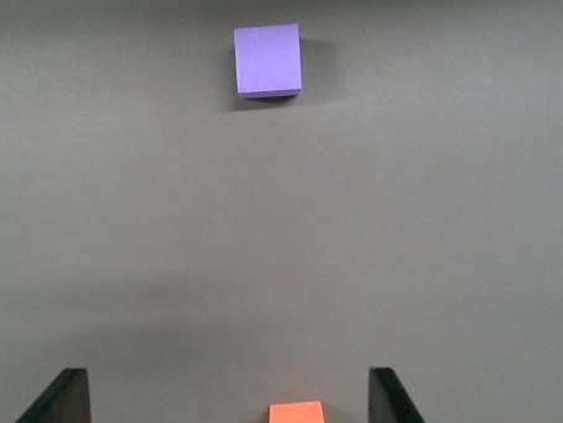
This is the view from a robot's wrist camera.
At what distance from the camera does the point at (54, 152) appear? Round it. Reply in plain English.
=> Somewhere near 52 centimeters.
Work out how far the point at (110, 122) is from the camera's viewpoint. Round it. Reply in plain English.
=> 51 centimeters.
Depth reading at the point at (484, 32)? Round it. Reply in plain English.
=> About 51 centimeters.
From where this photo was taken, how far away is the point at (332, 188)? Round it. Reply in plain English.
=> It's roughly 53 centimeters from the lens.
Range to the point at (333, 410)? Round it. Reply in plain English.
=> Close to 56 centimeters.
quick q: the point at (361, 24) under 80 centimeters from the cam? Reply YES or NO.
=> YES.
